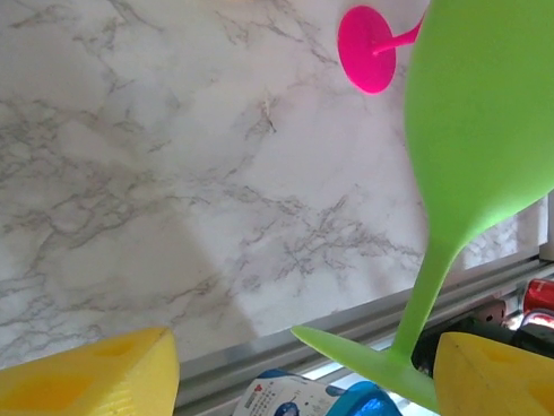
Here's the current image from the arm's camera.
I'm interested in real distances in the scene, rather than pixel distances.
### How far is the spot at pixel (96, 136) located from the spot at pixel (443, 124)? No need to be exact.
approx 189 millimeters

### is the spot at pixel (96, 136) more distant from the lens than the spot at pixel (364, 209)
no

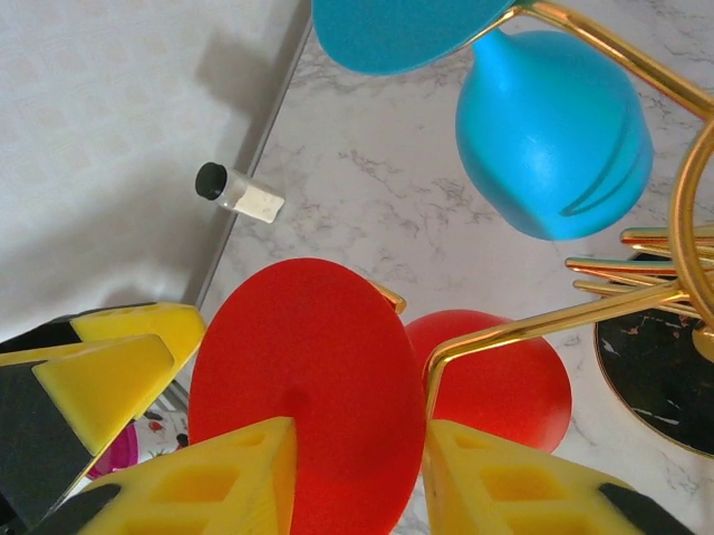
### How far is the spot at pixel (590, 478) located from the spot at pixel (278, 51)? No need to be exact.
approx 736 millimeters

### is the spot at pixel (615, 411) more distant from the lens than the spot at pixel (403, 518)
no

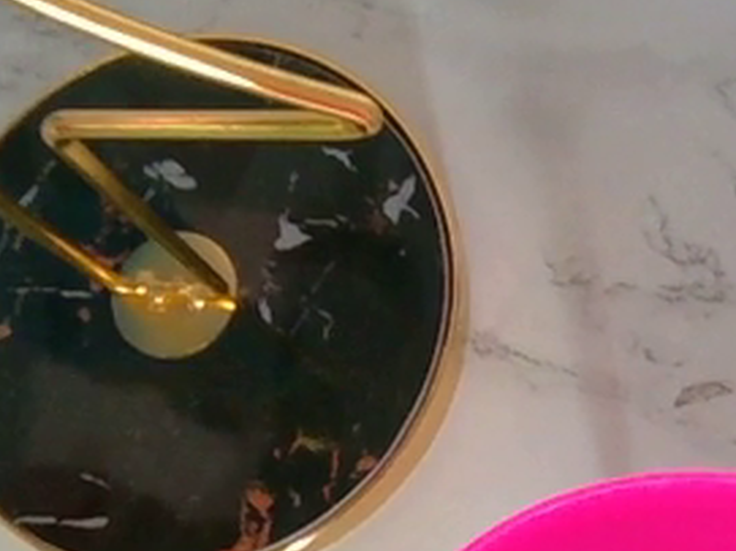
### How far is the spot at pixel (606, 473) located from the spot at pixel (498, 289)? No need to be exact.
approx 59 millimeters

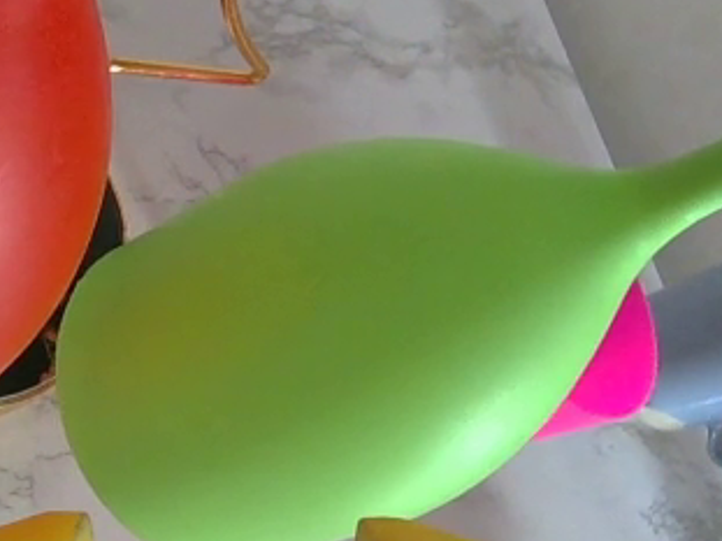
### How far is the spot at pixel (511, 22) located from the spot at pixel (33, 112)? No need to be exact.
approx 676 millimeters

